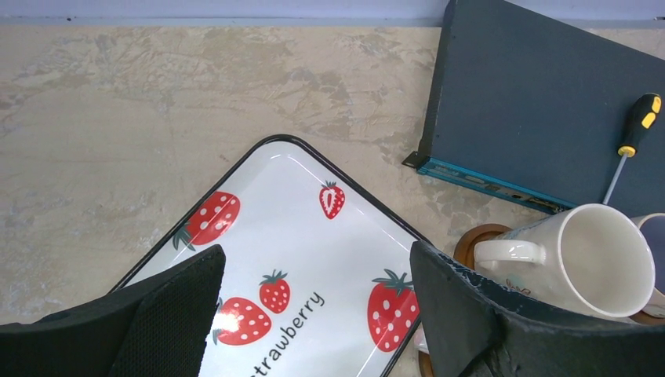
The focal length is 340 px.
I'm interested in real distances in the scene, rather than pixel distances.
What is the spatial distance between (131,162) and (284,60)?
224mm

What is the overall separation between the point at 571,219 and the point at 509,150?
0.141 meters

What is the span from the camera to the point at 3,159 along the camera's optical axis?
35.0cm

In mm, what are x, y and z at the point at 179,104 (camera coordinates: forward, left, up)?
(402, 189, 105)

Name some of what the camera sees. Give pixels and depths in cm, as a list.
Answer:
- yellow-handled screwdriver (630,140): 43.5 cm
- strawberry tray (314,236): 38.2 cm

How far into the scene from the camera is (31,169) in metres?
0.352

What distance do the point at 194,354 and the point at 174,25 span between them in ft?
1.469

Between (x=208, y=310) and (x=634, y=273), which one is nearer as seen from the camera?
(x=208, y=310)

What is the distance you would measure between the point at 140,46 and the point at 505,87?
469mm

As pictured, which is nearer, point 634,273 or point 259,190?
point 634,273

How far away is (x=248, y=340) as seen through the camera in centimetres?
34.1

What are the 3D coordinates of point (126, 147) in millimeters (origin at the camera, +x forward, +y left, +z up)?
(376, 237, 50)

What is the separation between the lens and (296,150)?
15.77 inches

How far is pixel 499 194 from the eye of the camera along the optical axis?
17.10 inches

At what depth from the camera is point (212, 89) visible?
1.362 ft

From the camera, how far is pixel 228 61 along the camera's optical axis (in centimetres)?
43.0

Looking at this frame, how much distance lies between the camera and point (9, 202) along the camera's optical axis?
340mm

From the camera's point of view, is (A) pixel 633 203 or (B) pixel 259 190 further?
(A) pixel 633 203
